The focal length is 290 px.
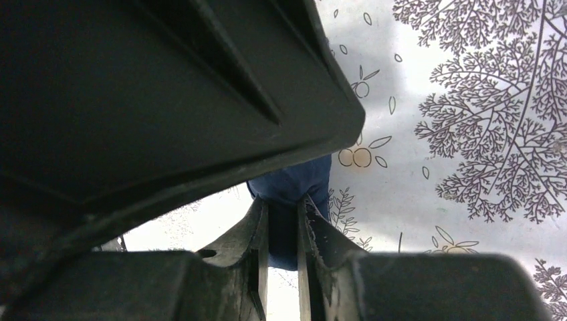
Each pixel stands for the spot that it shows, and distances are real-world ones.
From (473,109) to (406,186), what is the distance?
42 mm

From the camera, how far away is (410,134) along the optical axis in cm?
12.6

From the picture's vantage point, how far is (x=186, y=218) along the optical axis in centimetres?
21.7

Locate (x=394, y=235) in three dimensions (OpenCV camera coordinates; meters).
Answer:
(0.053, 0.035, 0.140)

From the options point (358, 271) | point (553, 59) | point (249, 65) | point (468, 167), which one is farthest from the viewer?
point (468, 167)

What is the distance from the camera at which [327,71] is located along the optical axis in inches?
2.92

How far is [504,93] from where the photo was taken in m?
0.11

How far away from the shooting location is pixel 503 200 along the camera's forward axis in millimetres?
114

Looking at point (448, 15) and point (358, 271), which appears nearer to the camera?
point (358, 271)

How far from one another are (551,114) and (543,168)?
20mm

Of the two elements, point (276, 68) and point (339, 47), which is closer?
point (276, 68)

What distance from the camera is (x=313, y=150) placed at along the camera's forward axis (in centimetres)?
7.3

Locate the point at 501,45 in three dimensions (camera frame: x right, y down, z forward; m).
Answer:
(0.078, -0.043, 0.103)

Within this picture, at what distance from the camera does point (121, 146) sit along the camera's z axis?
0.04m

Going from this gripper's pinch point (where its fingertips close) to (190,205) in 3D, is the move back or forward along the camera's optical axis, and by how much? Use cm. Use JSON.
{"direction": "forward", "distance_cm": 6.2}

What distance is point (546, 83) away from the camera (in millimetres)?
100

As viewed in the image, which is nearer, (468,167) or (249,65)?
(249,65)

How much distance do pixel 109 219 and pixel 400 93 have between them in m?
0.12

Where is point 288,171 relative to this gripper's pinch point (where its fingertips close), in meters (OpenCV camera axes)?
(0.002, -0.015, -0.028)

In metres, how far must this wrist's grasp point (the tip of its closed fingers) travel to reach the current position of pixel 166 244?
0.14

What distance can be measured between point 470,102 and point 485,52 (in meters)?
0.02

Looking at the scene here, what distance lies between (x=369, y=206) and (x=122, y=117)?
0.12 meters

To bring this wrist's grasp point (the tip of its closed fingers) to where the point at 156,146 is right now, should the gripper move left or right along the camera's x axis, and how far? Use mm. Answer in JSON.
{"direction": "left", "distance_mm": 21}

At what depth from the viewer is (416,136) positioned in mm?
124

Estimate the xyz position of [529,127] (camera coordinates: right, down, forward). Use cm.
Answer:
(8.9, -1.3, 10.5)

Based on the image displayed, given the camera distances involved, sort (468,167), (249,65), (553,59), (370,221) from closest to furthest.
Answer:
(249,65)
(553,59)
(468,167)
(370,221)
